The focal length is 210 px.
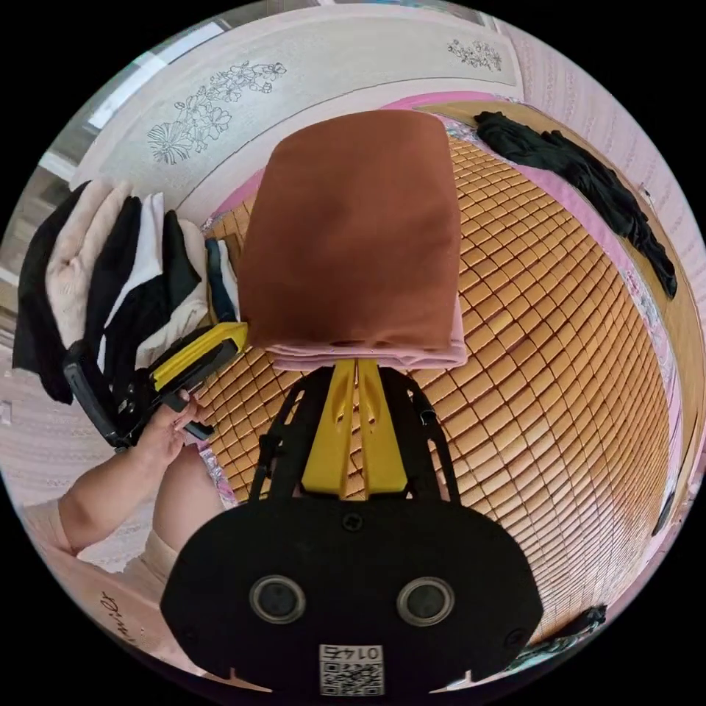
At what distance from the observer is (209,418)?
13.19 inches

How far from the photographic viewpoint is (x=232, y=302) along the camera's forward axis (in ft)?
0.962
